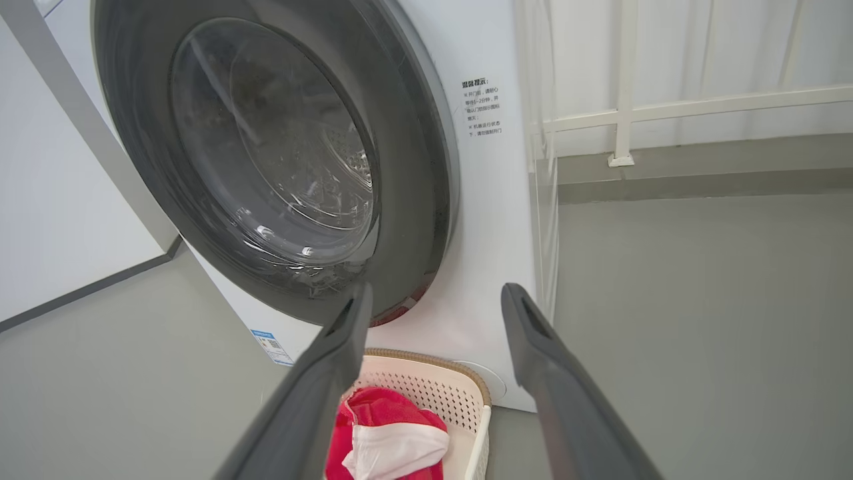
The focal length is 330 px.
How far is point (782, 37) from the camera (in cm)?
80.9
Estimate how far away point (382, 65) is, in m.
0.248
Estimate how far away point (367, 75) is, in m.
0.263
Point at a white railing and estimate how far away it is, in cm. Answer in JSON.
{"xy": [786, 97], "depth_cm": 85.4}
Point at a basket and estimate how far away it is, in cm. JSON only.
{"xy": [436, 382], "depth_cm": 49.9}
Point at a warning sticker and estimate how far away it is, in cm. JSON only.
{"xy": [481, 94], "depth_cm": 27.9}
